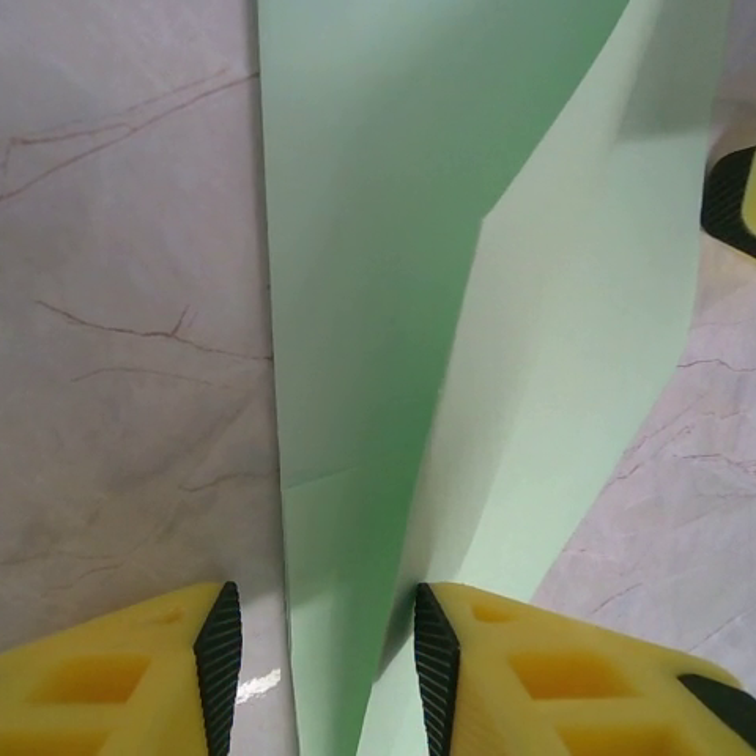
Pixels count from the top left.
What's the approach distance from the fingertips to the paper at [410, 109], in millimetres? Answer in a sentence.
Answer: The paper at [410, 109] lies ahead of the gripper tips, along the gripper axis, by 26 mm.
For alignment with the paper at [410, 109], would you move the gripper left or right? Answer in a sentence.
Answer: Horizontally, the paper at [410, 109] is offset from the gripper to the right.
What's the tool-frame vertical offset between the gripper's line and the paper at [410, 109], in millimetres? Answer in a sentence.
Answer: Relative to where the jaws point in the wrist view, the paper at [410, 109] is 69 mm up.
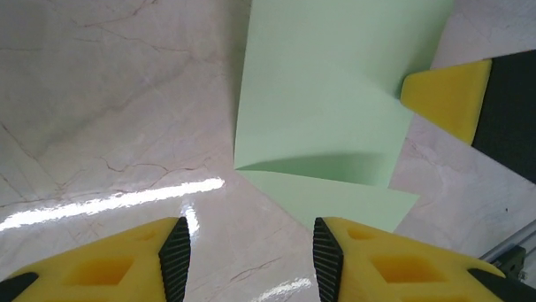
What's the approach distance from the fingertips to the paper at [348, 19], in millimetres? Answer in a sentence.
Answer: The paper at [348, 19] lies ahead of the gripper tips, along the gripper axis, by 82 mm.
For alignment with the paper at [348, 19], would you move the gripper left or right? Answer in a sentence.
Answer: Horizontally, the paper at [348, 19] is offset from the gripper to the right.
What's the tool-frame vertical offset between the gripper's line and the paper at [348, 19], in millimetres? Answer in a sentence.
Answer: Relative to where the jaws point in the wrist view, the paper at [348, 19] is 39 mm up.
